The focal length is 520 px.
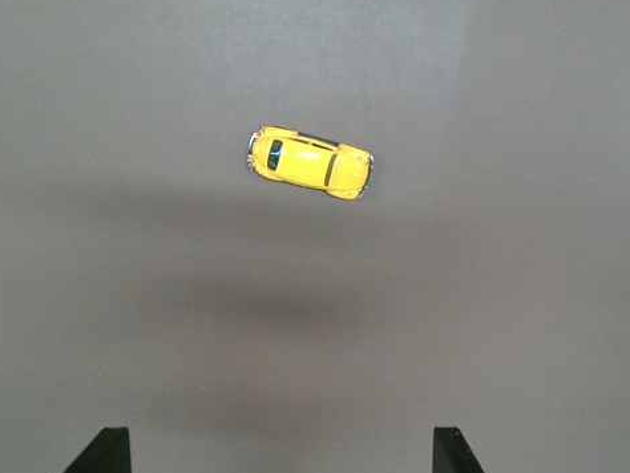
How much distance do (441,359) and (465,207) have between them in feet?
0.532

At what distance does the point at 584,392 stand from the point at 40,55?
0.635 m

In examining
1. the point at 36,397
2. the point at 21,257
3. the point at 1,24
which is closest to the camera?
the point at 1,24

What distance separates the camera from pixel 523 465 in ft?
1.889

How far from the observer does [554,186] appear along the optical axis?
0.500m

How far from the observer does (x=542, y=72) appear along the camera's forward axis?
18.61 inches

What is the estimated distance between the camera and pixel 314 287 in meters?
0.511

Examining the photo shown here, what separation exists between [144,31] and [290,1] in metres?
0.128

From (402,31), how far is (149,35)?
22.0 centimetres

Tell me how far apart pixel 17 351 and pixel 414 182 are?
423 millimetres

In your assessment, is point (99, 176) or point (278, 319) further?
point (278, 319)

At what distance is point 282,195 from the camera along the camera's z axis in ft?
1.597

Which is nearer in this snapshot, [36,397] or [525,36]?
[525,36]

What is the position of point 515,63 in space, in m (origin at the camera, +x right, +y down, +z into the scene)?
(0.182, -0.158, 0.469)

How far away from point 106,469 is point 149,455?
0.461 meters

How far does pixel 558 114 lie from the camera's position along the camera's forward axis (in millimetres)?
483

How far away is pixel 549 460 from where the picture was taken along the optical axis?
577mm

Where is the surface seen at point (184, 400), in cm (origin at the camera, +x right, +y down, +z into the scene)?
(-13.6, 17.0, 53.0)

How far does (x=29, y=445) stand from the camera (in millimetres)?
533

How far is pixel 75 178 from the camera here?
46.8cm

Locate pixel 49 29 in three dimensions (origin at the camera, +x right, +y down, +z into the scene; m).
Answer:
(-0.226, -0.176, 0.437)

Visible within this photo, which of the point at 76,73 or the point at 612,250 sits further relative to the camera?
the point at 612,250

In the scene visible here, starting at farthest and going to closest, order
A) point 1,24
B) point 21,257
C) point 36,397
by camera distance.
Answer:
point 36,397, point 21,257, point 1,24
